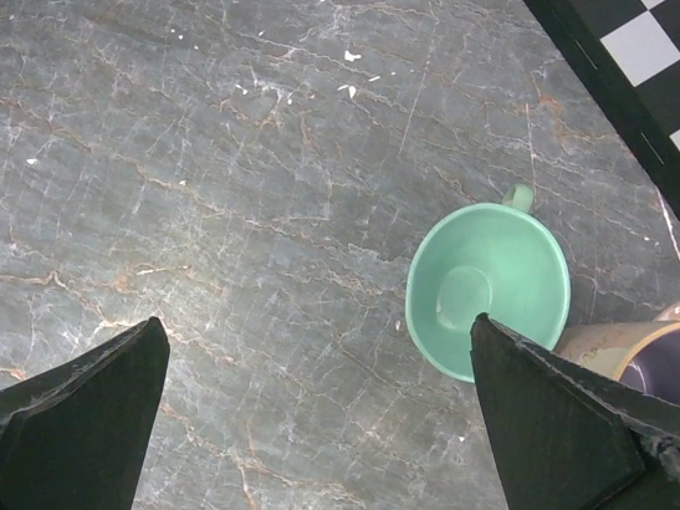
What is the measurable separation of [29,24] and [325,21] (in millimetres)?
207

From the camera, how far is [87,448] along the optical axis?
0.096m

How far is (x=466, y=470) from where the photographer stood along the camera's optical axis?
0.329 meters

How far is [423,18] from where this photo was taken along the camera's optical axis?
37.2cm

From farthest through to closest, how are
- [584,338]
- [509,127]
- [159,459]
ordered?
[509,127] → [159,459] → [584,338]

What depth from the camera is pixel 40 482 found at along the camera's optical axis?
0.080m

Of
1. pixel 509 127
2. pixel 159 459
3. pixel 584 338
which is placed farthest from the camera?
pixel 509 127

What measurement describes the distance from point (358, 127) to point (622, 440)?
308 millimetres

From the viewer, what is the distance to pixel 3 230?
350 mm

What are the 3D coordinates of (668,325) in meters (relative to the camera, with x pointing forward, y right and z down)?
(0.226, 0.136, 0.029)

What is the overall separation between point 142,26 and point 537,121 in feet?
0.909

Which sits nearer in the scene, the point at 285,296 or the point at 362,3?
the point at 285,296

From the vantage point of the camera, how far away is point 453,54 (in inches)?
14.52

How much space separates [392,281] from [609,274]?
0.139 metres

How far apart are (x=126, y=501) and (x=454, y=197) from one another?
284 millimetres

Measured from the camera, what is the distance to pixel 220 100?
0.363m

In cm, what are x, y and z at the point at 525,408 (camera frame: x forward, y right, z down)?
(11.0, 3.8, 3.1)

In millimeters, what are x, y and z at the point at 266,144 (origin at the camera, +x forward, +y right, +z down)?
(359, -49, -73)

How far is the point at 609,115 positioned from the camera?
358 mm

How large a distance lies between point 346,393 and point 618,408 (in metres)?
0.262

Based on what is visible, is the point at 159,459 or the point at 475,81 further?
the point at 475,81

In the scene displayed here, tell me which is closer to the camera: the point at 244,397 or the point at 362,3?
the point at 244,397

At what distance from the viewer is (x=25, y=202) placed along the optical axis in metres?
0.353
